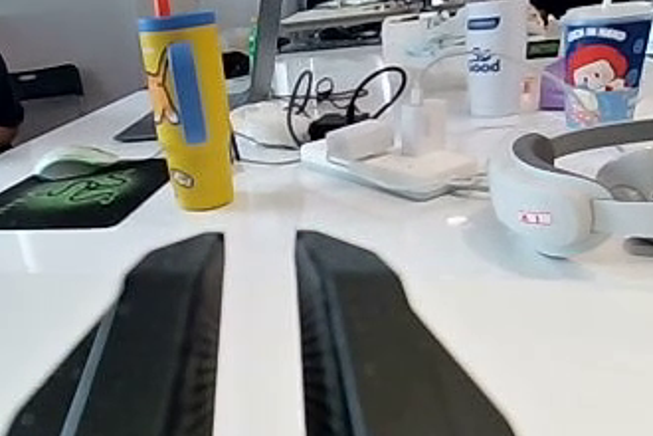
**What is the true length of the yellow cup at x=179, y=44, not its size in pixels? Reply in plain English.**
Around 20.1 cm, longest side.

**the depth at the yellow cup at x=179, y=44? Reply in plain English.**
It's 59.1 cm away.

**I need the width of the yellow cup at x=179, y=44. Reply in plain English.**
Something like 7.5 cm.

